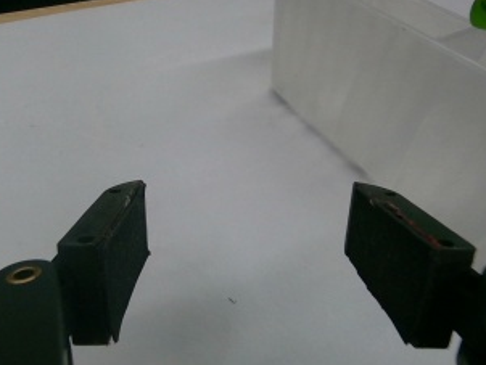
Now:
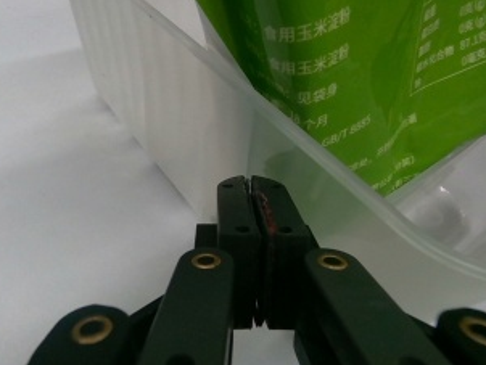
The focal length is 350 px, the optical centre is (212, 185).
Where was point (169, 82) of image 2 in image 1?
[393, 80]
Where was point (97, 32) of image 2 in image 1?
[303, 40]
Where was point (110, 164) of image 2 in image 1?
[293, 147]
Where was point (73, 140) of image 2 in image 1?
[259, 126]
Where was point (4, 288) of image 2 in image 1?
[237, 230]
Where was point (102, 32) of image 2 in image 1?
[311, 40]
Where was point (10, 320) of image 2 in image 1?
[248, 253]
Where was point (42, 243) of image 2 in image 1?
[257, 201]
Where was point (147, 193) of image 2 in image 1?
[328, 172]
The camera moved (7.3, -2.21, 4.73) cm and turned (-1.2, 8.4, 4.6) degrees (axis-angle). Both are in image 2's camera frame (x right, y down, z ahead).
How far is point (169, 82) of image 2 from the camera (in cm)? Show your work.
In image 1: (393, 80)
Lens distortion: small
With the camera's turn undone = (393, 80) rotated by (1.2, -8.4, -4.6) degrees = (325, 67)
Disparity in x = 325 - 169 = 156 px
Pixels from centre = 325 - 212 = 113 px
Depth = (focal length * move right - pixels from centre * move ahead) / disparity = (350 * 7.3 - 113 * 4.73) / 156 = (2555 - 534.49) / 156 = 2020.51 / 156 = 13.0 cm
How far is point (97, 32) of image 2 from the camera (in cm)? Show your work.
In image 1: (303, 40)
Lens distortion: small
With the camera's turn undone = (303, 40) rotated by (1.2, -8.4, -4.6) degrees = (239, 30)
Disparity in x = 239 - 97 = 142 px
Pixels from centre = 239 - 212 = 27 px
Depth = (focal length * move right - pixels from centre * move ahead) / disparity = (350 * 7.3 - 27 * 4.73) / 142 = (2555 - 127.71) / 142 = 2427.29 / 142 = 17.1 cm
